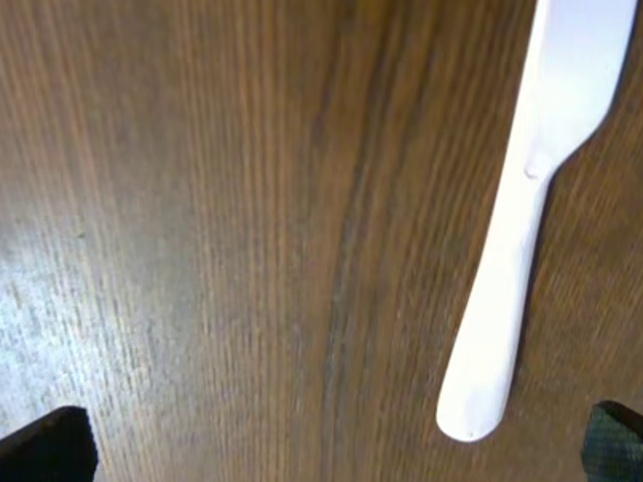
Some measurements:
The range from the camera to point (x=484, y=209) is 5 inches.
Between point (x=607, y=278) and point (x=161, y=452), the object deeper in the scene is point (x=161, y=452).
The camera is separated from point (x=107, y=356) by 6 inches.
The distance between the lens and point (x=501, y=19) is 4 inches.
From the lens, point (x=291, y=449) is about 7 inches away.
